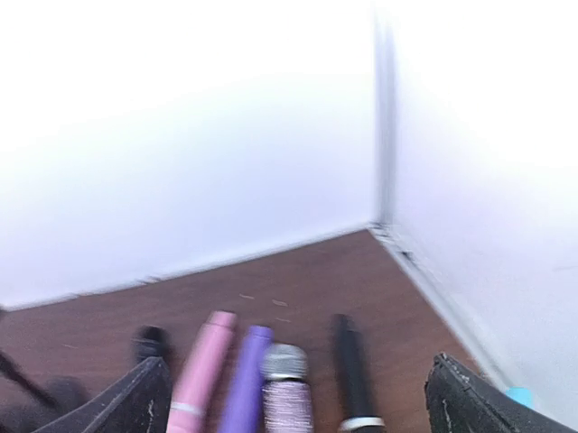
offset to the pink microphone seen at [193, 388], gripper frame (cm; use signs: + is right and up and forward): -12.1, -22.9, 14.0
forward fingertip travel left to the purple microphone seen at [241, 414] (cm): 10.8
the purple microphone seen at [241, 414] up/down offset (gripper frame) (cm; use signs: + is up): -22.7
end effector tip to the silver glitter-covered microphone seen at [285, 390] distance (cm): 25.1
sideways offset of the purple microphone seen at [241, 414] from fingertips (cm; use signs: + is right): -5.9
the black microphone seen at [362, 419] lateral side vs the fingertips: right
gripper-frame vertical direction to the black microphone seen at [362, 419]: down
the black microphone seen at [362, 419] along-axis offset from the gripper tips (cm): 9.3
